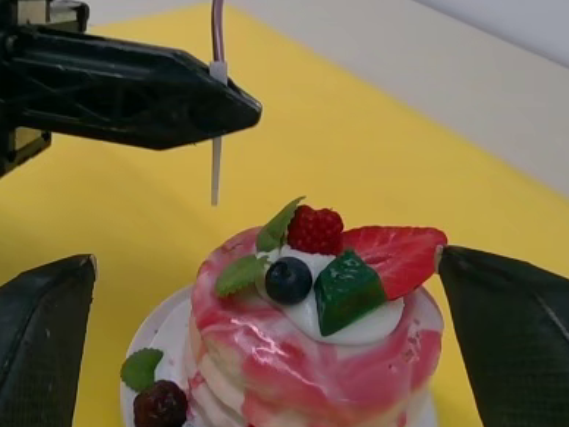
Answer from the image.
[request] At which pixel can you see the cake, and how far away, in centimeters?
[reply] 316,329, 17 cm
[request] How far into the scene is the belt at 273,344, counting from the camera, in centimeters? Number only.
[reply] Not in the image.
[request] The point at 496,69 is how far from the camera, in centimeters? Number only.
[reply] 58
